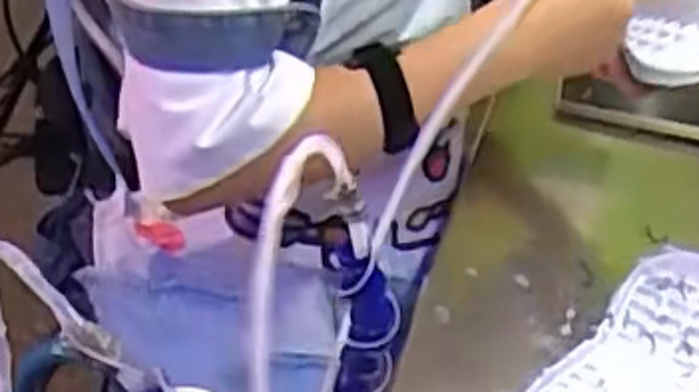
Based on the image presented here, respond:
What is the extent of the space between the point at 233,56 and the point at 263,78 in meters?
0.022

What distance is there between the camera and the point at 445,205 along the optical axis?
0.965 m

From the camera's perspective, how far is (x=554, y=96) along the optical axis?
3.510 ft

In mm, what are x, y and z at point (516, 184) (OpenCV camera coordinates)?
(169, -12, 1164)

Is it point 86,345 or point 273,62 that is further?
point 273,62

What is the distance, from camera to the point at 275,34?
2.299 feet

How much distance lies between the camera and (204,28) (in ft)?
2.211

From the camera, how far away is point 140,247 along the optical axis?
2.928 feet

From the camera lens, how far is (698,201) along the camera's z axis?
1379 millimetres

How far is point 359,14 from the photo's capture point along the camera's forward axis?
2.572 ft

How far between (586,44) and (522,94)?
0.994 ft

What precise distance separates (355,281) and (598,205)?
2.832 ft

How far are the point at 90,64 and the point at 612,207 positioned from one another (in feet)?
2.396

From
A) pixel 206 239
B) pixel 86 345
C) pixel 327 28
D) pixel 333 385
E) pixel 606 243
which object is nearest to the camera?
pixel 86 345

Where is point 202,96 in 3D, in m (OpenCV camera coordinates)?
(-0.087, -0.059, 0.674)

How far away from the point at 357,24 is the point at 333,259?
20.6 centimetres

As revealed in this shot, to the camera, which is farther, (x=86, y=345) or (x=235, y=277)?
(x=235, y=277)

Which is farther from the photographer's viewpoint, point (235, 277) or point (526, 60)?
point (235, 277)

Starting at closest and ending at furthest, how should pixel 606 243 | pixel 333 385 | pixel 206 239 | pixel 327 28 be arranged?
pixel 333 385, pixel 327 28, pixel 206 239, pixel 606 243

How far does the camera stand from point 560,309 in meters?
0.817

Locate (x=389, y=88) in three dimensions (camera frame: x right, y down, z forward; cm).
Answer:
(2.6, -7.0, 74.9)

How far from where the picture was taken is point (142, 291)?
899mm

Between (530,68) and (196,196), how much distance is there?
0.230m
